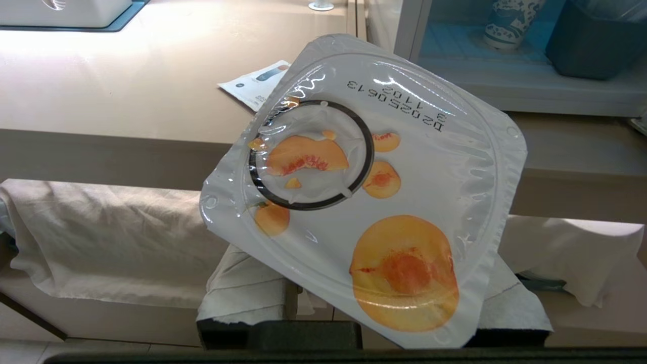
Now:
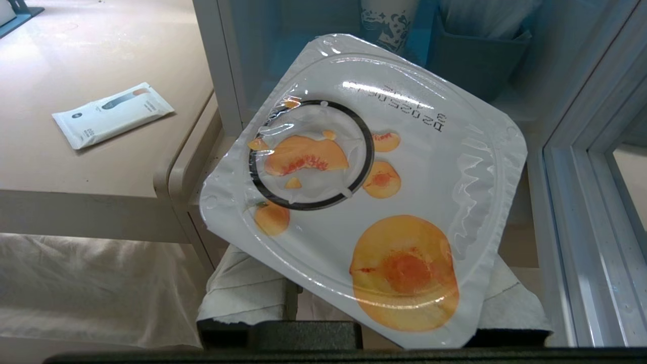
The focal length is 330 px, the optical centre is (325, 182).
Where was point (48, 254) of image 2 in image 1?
[151, 223]
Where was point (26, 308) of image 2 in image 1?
[122, 276]
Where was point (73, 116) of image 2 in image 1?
[236, 86]
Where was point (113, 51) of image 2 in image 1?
[236, 34]
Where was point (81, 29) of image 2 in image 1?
[194, 15]
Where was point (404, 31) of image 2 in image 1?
[533, 18]
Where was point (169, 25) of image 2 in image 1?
[273, 13]
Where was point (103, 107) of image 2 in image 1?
[257, 79]
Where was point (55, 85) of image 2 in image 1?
[202, 61]
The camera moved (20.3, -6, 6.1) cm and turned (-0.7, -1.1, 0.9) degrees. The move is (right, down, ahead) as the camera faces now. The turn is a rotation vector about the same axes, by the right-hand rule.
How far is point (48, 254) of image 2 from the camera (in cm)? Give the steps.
Same point in image 1: (151, 223)
Lens distortion: small
Corrected for the turn = (151, 223) rotated by (0.7, 1.1, -0.9) degrees = (160, 221)
Shift in x = 160 − 48 = 112 px
Pixels from centre = 160 − 325 = -165 px
Depth = (focal length × move right − pixels from centre × move ahead) / shift = (330 × 20.3 − (-165) × 6.1) / 112 = (6699 − (-1006.5)) / 112 = 7705.5 / 112 = 68.8 cm
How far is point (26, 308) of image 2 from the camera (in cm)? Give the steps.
Same point in image 1: (122, 276)
Lens distortion: small
Corrected for the turn = (122, 276) rotated by (0.7, 1.1, -0.9) degrees = (133, 274)
Shift in x = 133 − 26 = 107 px
Pixels from centre = 133 − 325 = -192 px
Depth = (focal length × move right − pixels from centre × move ahead) / shift = (330 × 20.3 − (-192) × 6.1) / 107 = (6699 − (-1171.2)) / 107 = 7870.2 / 107 = 73.6 cm
